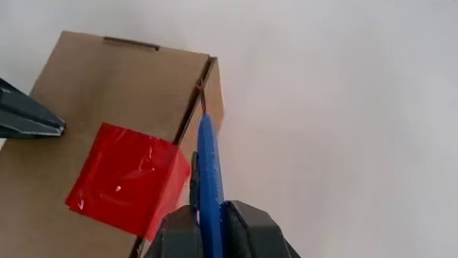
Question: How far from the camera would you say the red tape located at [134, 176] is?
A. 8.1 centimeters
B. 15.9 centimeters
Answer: B

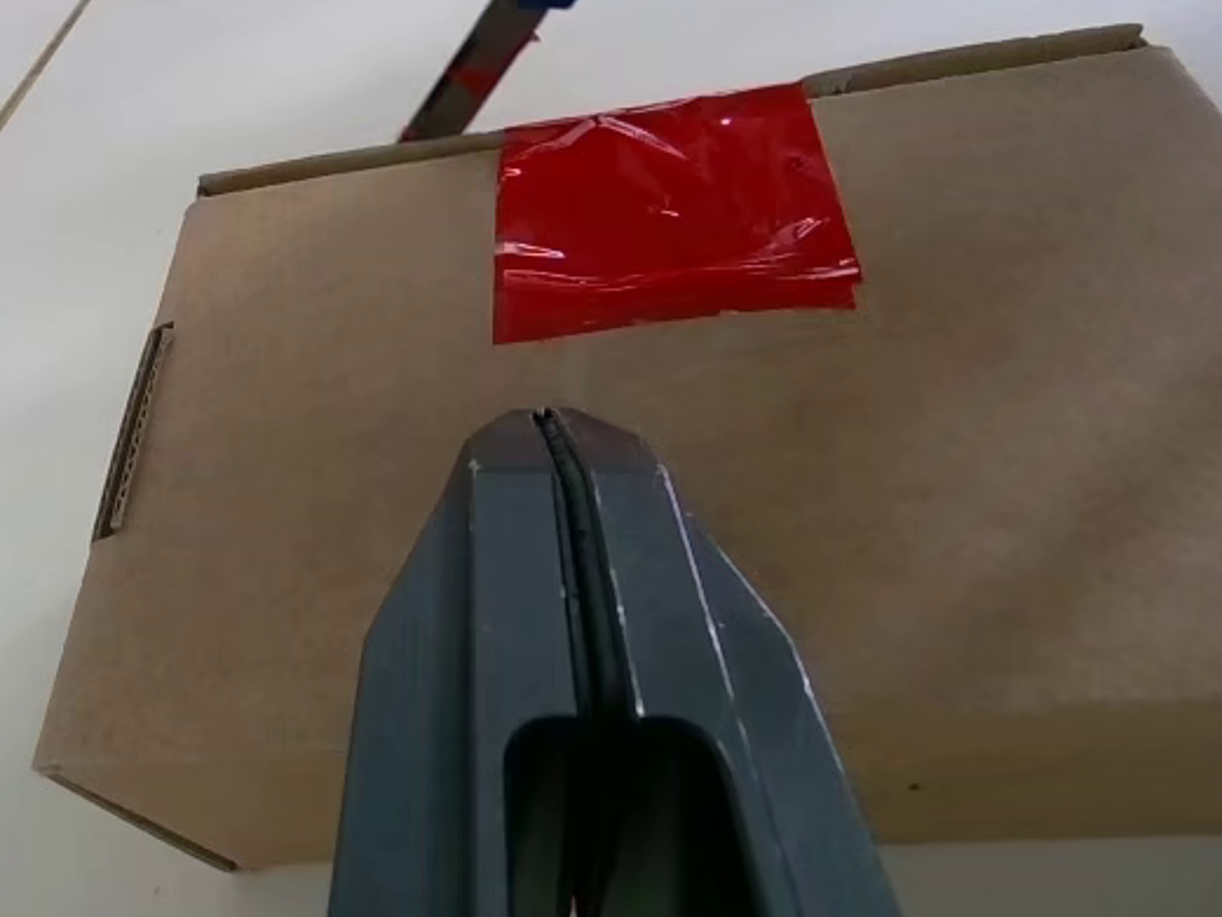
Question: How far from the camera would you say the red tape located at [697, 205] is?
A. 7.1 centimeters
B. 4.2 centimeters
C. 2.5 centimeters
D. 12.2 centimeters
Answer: D

